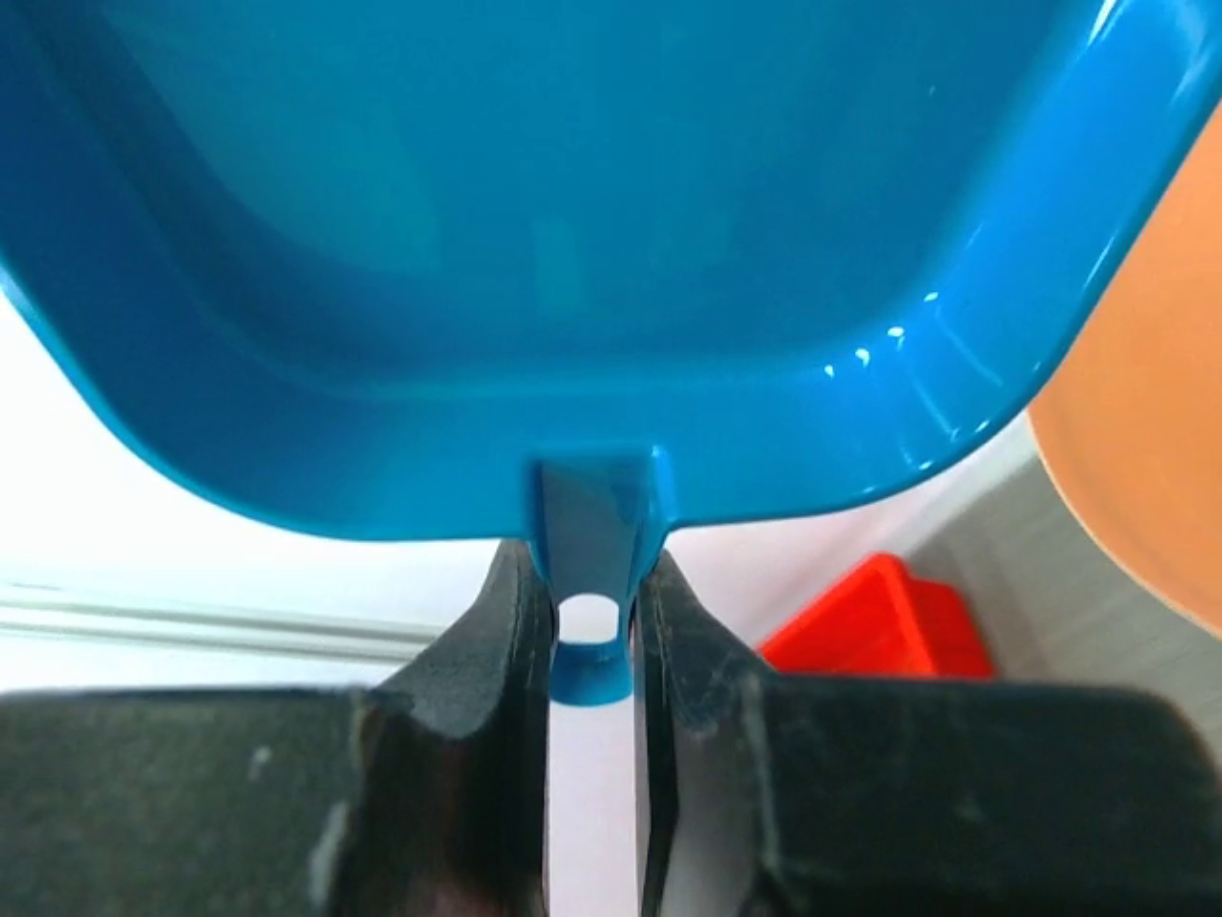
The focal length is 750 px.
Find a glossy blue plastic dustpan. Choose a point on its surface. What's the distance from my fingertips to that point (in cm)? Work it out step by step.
Where the fingertips would meet: pixel (595, 554), depth ≈ 14.9 cm
Glossy blue plastic dustpan: pixel (587, 277), depth ≈ 10.7 cm
Ahead = object depth − fingertip depth = 10.7 − 14.9 = -4.2 cm
Right of the fingertips ≈ 0.0 cm
Down from the fingertips ≈ -4.4 cm
Total distance = √(ahead² + right² + down²) = √((-4.2)² + 0.0² + (-4.4)²) = 6.1 cm
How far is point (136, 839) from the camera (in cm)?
3.0
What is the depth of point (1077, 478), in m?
0.23
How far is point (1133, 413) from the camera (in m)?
0.24
